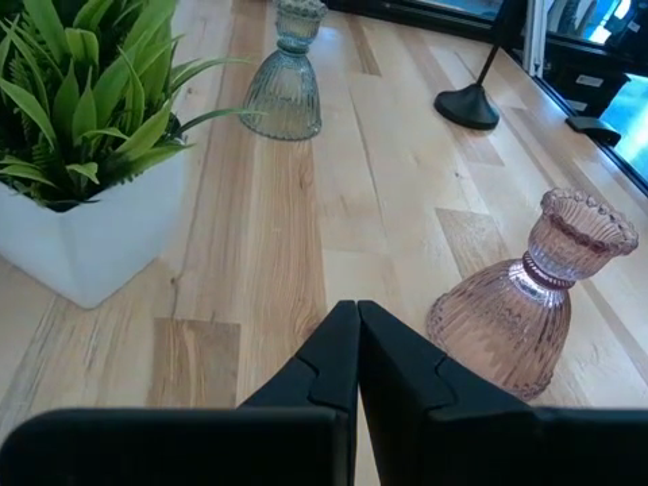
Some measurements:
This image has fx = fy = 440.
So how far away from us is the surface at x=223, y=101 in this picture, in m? The range from the camera to the surface at x=223, y=101 is 0.374 meters.
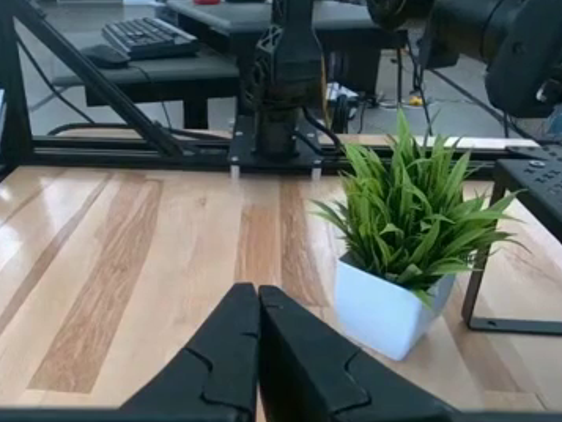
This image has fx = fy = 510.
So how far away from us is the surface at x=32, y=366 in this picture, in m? The range from the camera to the surface at x=32, y=366 is 0.335 meters.
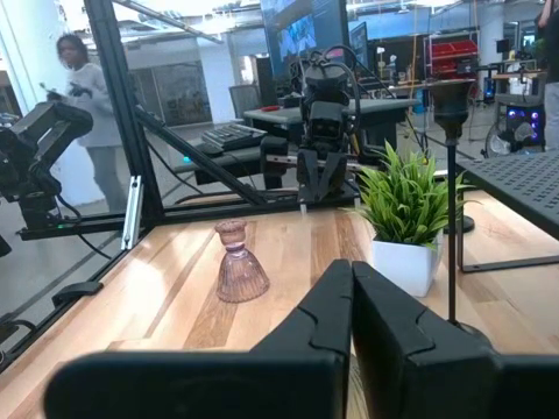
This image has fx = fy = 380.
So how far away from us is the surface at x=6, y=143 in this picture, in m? The range from the camera to the surface at x=6, y=143 is 0.722 meters.
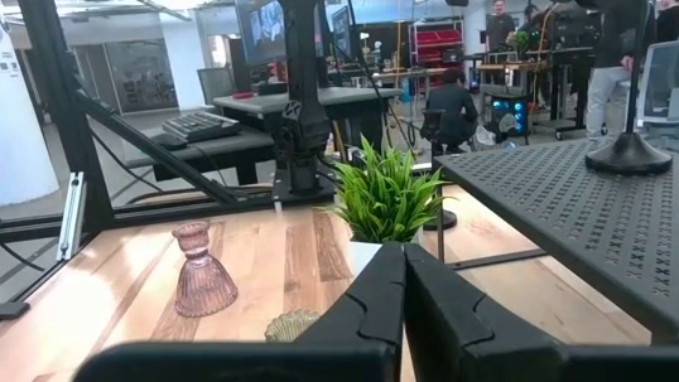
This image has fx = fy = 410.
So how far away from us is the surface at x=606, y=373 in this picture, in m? The range from the camera to the surface at x=606, y=373 is 0.033 meters.
